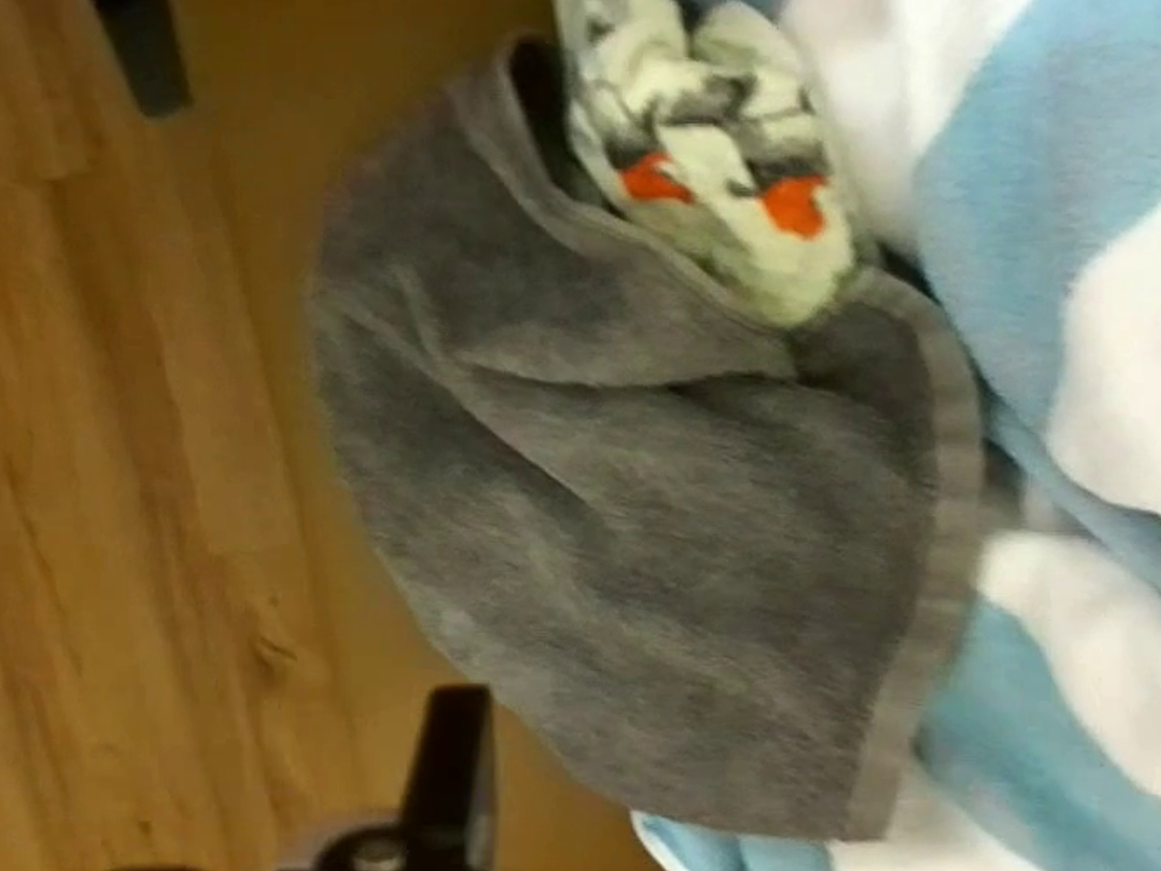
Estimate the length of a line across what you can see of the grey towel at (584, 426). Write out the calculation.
True size ≈ 31.7 cm
Endpoints: (320, 252), (947, 665)
Size in pixels = √((947 - 320)² + (665 - 252)²) = 751 px
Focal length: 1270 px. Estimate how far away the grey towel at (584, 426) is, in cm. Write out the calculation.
Depth = focal length · true size / size in pixels = 1270 · 31.7 / 751 = 53.6 cm
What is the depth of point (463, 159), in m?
0.520
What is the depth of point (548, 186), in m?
0.491
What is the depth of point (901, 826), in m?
0.520
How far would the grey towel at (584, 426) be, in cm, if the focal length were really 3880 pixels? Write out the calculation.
Depth = focal length · true size / size in pixels = 3880 · 31.7 / 751 = 163.8 cm
